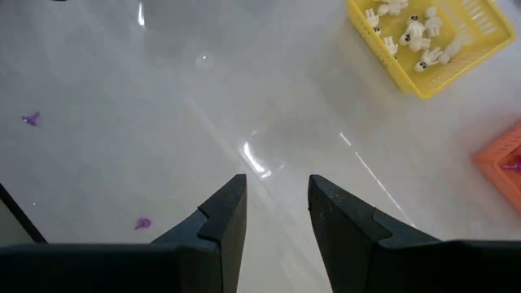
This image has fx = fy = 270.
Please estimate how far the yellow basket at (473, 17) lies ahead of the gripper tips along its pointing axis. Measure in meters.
0.230
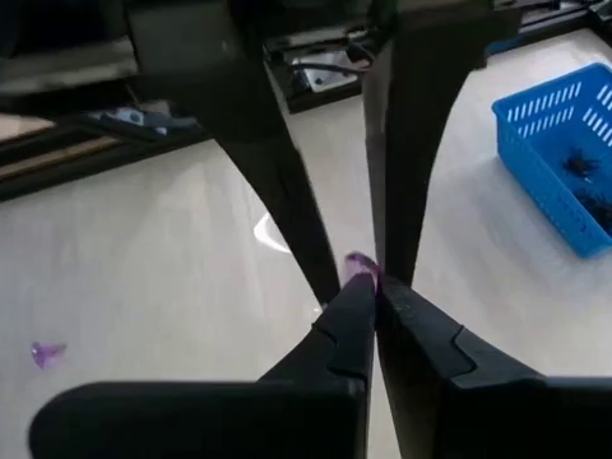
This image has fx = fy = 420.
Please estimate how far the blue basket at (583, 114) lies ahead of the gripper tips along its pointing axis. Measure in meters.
0.305
